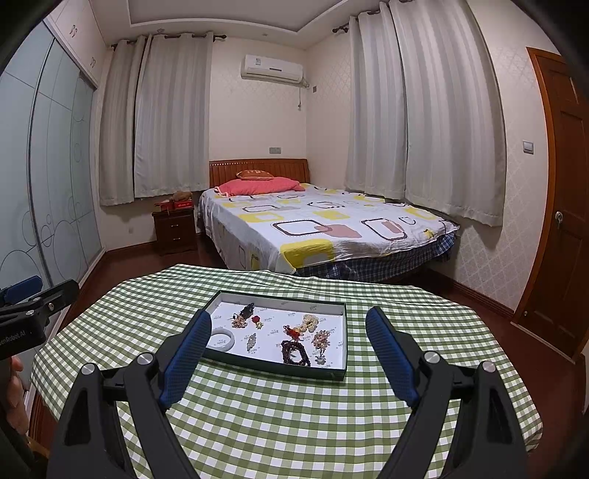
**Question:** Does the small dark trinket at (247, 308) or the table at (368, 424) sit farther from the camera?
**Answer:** small dark trinket

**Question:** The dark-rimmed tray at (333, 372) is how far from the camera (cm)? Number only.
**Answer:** 34.1

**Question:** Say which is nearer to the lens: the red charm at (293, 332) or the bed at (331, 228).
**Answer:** red charm

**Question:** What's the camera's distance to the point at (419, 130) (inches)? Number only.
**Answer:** 55.0

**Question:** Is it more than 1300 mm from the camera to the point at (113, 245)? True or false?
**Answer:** True

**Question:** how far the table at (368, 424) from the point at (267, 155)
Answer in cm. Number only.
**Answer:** 301.4

